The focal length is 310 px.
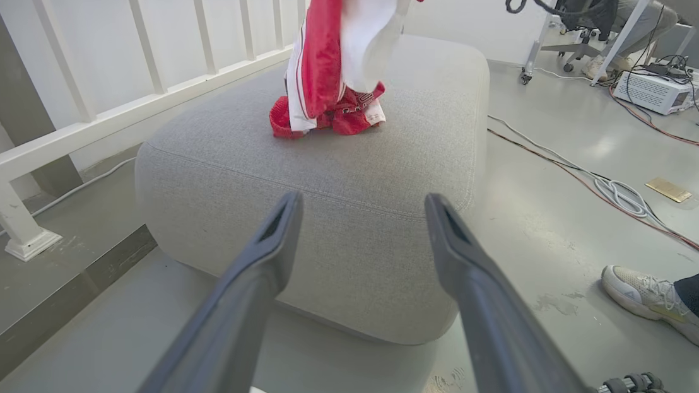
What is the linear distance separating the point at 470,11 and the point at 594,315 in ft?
7.786

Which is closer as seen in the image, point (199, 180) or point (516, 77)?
point (199, 180)

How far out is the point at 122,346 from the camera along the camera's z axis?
1.715 feet

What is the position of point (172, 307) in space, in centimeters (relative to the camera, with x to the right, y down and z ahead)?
(-33.4, 21.0, 58.6)

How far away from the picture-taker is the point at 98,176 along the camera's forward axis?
0.791m

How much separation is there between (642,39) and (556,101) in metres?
0.913

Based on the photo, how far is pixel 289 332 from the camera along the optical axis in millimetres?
564

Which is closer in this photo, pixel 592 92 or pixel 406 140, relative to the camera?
pixel 406 140

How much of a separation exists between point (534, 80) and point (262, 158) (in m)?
2.470

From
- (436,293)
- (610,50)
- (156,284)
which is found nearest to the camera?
(436,293)

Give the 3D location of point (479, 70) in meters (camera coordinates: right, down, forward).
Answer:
(0.365, -0.354, 0.848)

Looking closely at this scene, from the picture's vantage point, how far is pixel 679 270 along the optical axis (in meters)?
0.764

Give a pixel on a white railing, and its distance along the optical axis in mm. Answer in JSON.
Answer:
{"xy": [139, 103], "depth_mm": 723}

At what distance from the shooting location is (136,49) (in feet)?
2.924

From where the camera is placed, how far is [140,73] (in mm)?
926

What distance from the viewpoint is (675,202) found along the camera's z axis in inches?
40.26

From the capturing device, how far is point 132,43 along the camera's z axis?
87.6 cm

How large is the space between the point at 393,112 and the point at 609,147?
1388 millimetres
